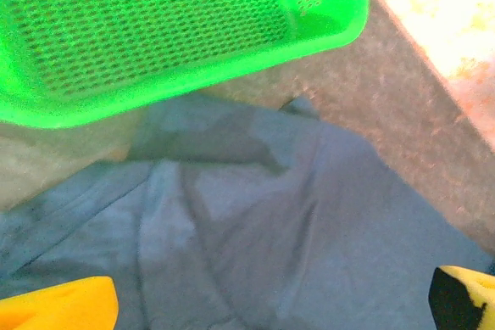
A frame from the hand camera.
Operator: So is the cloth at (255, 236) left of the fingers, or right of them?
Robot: left
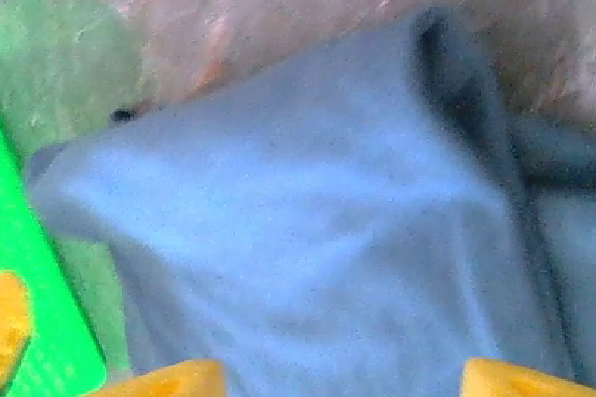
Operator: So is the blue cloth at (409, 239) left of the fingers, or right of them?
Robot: right
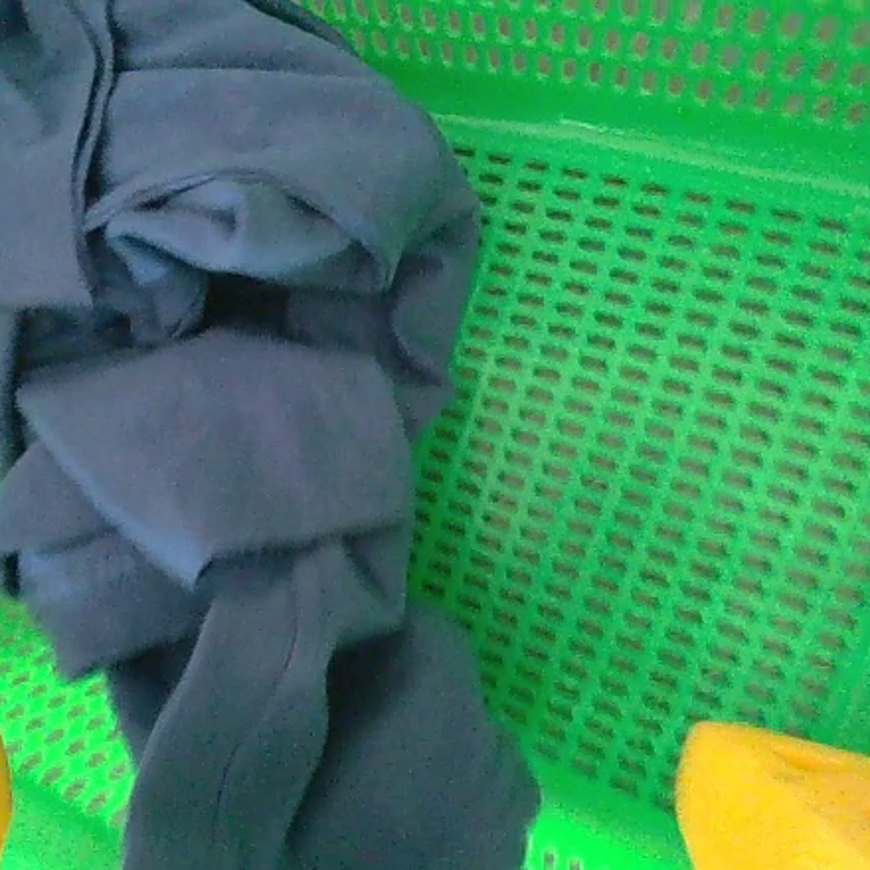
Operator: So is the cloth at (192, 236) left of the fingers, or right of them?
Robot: left
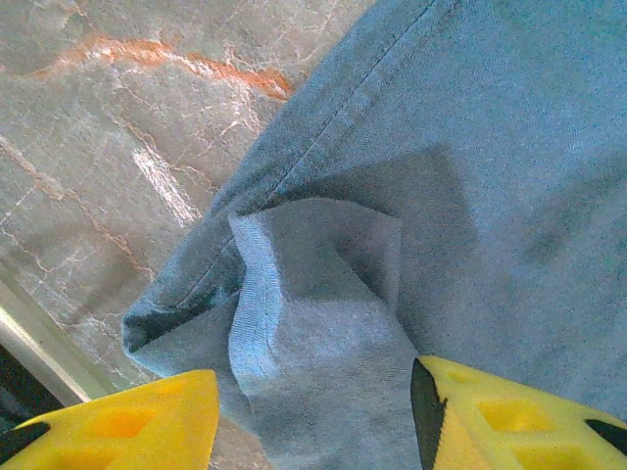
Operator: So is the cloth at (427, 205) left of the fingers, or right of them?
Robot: right
